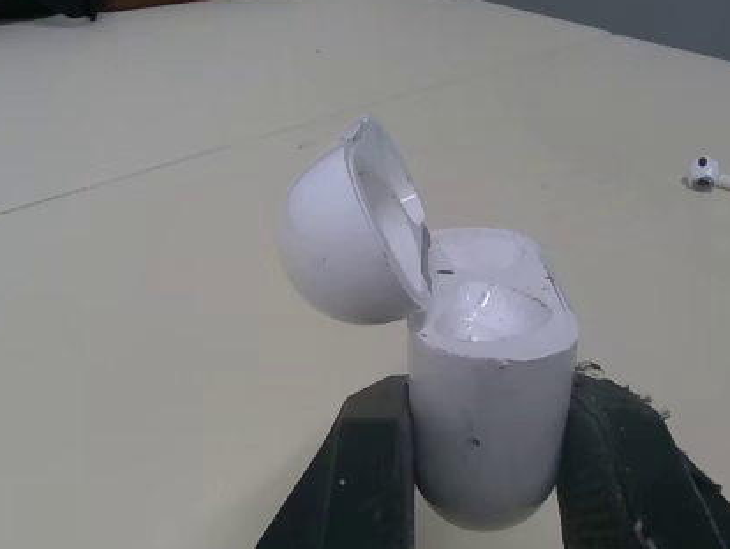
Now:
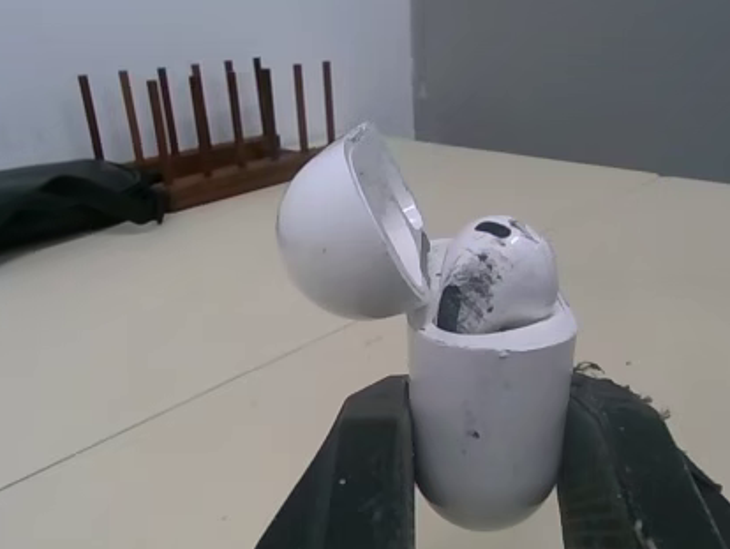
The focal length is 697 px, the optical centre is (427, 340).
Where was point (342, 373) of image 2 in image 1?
[268, 172]
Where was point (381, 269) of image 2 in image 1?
moved
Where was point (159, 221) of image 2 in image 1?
[92, 19]
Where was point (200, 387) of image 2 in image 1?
[124, 171]
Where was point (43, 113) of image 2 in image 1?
out of view
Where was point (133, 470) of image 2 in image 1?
[52, 234]
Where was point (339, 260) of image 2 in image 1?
moved
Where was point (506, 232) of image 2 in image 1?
moved
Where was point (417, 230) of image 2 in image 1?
on the gripper
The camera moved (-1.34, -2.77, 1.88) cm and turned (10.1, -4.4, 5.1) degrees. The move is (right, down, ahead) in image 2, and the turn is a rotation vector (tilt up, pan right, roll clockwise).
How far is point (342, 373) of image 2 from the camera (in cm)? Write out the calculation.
In image 1: (268, 172)
Lens distortion: small
Corrected for the turn = (268, 172) rotated by (-10.1, 4.4, -5.1) degrees = (318, 311)
Disparity in y = 311 − 373 = -62 px
Pixels from centre = 311 − 340 = -29 px
Depth = (focal length × move down − pixels from centre × move ahead) ÷ disparity = (697 × (-2.77) − (-29) × 1.88) ÷ (-62) = (-1930.69 − (-54.52)) ÷ (-62) = -1876.17 ÷ (-62) = 30.3 cm
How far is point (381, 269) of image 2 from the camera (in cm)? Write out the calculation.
In image 1: it moved, so can't triangulate
Depth by eye ≈ 7.5 cm
